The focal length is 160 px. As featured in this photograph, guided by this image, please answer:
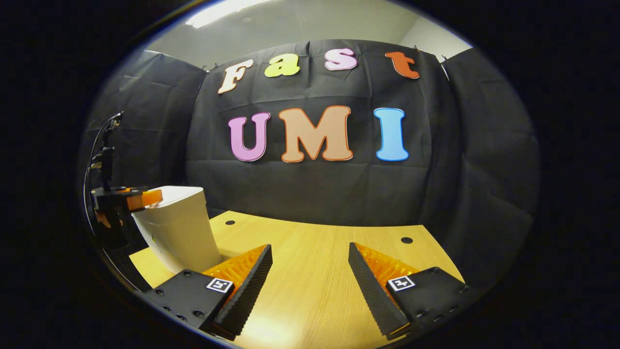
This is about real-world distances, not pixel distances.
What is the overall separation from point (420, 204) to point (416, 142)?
347 millimetres

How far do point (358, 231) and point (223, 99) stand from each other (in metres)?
1.245

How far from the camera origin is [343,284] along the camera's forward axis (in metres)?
0.351

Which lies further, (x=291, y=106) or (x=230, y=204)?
(x=230, y=204)

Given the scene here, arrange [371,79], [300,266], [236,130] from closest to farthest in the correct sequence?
[300,266]
[371,79]
[236,130]

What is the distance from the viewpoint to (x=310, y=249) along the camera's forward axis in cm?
53.3

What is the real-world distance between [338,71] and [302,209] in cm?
89.0

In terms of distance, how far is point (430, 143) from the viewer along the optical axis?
0.579 m

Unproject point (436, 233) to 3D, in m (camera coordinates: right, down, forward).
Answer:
(0.738, 0.281, 0.648)

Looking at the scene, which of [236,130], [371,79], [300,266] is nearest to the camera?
[300,266]

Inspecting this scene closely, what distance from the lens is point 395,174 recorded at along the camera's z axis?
665 millimetres

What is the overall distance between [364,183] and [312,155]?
0.952ft

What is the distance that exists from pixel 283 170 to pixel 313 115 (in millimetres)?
355

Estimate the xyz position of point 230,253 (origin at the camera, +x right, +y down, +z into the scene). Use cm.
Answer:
(-26.3, 25.2, 47.3)

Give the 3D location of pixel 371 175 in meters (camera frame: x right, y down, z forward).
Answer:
(0.306, -0.074, 0.699)

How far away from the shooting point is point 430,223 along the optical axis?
0.651 m

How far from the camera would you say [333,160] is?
735 millimetres

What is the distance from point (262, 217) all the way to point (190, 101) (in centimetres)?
126.8

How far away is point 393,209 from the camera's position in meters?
0.698

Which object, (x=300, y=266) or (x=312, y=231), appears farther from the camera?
(x=312, y=231)

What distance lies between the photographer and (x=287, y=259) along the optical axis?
470mm

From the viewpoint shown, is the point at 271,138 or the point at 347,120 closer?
the point at 347,120

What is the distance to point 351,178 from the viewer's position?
0.727 metres
